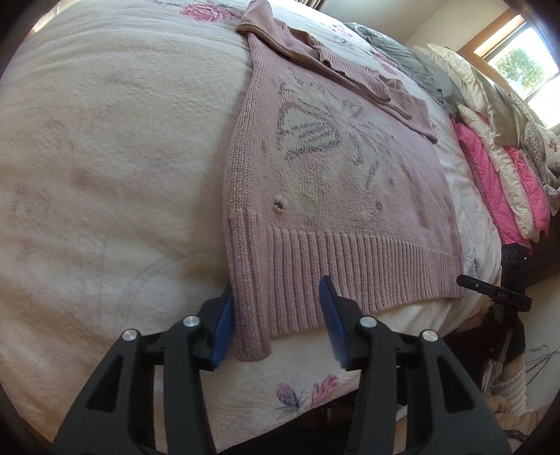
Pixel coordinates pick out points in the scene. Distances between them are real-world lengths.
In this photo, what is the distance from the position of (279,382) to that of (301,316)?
0.172ft

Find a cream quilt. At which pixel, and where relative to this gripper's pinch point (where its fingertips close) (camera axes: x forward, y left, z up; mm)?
(105, 158), offset (-42, 102, 77)

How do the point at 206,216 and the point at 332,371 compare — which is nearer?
the point at 206,216

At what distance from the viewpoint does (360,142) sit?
244mm

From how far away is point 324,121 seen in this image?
0.22 m

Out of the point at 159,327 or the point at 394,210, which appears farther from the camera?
the point at 394,210

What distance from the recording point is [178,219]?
108 mm

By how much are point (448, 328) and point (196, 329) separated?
17.46 inches

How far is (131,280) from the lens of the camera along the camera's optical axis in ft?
0.29

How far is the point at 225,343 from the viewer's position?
3.10 inches

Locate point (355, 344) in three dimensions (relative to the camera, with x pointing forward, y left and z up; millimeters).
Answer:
(69, -28, -43)

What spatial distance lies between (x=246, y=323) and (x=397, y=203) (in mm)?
233

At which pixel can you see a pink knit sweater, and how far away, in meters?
(333,182), 0.195 meters

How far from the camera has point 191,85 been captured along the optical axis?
129 millimetres

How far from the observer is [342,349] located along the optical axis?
71 mm

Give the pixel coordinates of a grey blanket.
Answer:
(413, 63)

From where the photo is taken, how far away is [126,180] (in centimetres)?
9.5

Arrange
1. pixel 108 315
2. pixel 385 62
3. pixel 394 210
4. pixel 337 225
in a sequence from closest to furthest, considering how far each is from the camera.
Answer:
pixel 108 315 → pixel 337 225 → pixel 394 210 → pixel 385 62

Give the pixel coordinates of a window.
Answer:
(525,67)

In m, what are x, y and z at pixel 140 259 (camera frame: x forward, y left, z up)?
(0.094, 0.074, -0.015)

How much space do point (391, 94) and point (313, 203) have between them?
43.9 cm
